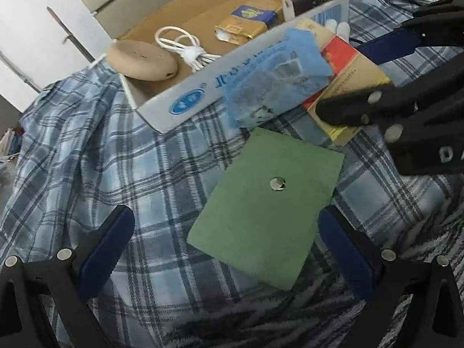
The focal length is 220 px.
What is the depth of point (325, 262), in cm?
10.7
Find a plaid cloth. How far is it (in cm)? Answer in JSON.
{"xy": [171, 306], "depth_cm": 11.9}
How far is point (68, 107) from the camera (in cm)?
26.1
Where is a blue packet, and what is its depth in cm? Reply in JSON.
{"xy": [285, 73], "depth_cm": 12.7}
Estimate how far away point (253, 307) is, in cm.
9.6
